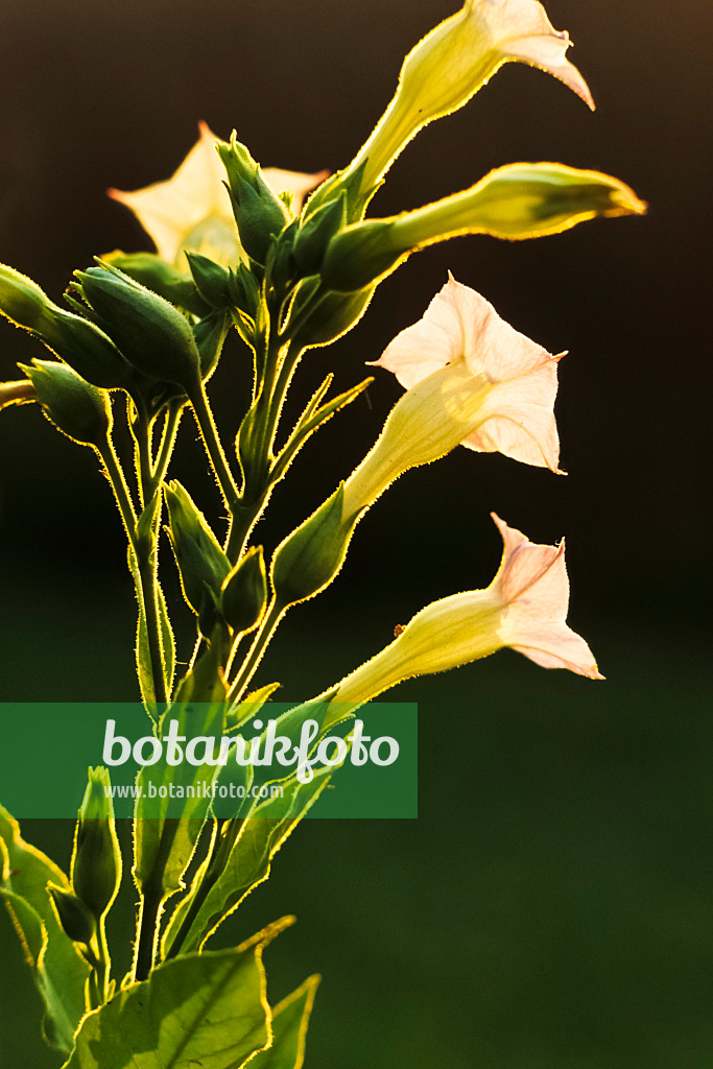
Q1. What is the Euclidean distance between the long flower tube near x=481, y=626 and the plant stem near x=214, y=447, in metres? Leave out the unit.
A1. 0.058

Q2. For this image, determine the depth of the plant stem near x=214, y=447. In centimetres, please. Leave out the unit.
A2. 23.5

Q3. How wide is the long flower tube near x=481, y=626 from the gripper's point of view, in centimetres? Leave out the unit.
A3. 2.4

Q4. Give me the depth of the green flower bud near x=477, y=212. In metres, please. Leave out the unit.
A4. 0.230

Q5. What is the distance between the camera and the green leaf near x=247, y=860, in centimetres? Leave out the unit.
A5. 22.7

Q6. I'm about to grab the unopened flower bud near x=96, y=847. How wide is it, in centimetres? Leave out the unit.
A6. 0.7

